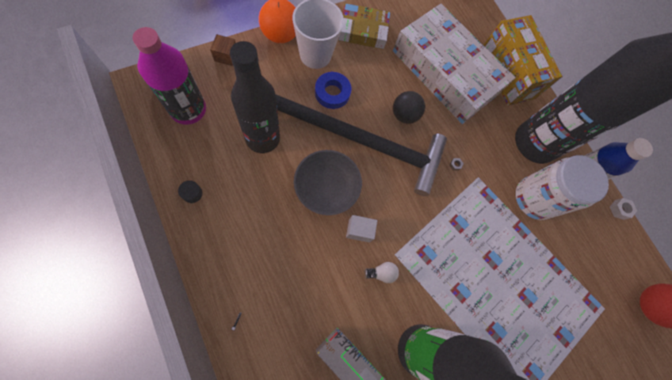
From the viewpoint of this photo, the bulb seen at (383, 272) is 0.556 m away.
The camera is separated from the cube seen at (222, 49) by 0.627 m.
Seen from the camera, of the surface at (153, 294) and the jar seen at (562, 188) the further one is the jar seen at (562, 188).
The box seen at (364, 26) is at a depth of 0.678 m.
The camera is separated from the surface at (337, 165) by 0.615 m.
